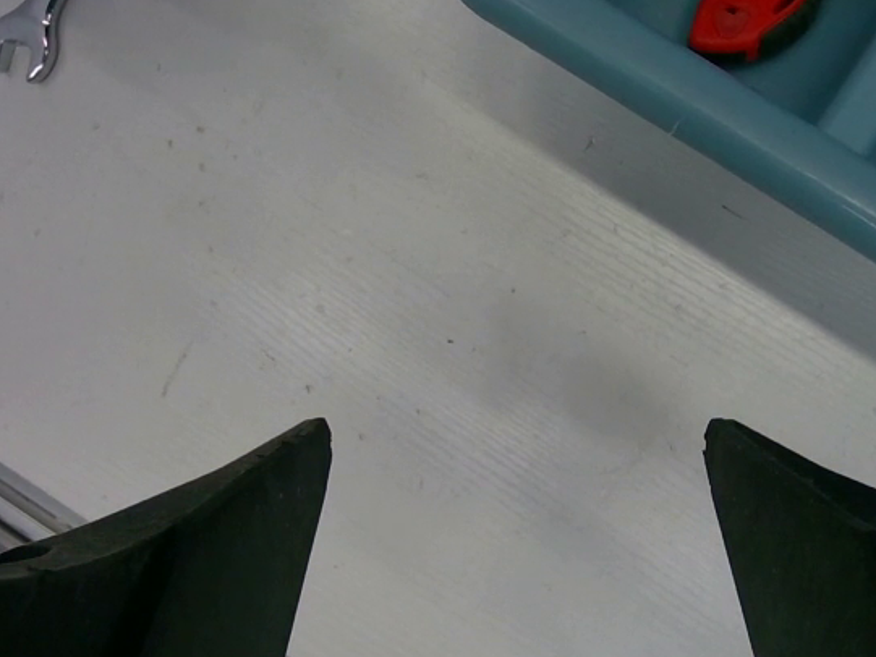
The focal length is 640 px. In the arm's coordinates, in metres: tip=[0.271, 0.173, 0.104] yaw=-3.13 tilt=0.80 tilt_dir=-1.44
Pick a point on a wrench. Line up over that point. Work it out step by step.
Wrench: at (38, 18)
Going straight down, the gripper lands at: (550, 380)
Gap right in the picture ≈ -0.225 m
Gap up in the picture ≈ 0.160 m
Picture right, in the arm's axes = (cos(yaw), sin(yaw)) = (cos(-3.13), sin(-3.13)) = (-1.000, -0.012)
Picture up, in the arm's axes = (-sin(yaw), cos(yaw)) = (0.012, -1.000)
Move = gap right × picture right + gap up × picture up = -0.225 × (-1.000, -0.012) + 0.160 × (0.012, -1.000) = (0.227, -0.157) m
New position = tip + move = (0.271, 0.173) + (0.227, -0.157) = (0.498, 0.016) m
Length of the move = √(0.227² + (-0.157)²) = 0.276 m
Lined up before the move (within 0.02 m)? 0.276 ≥ 0.02, so no
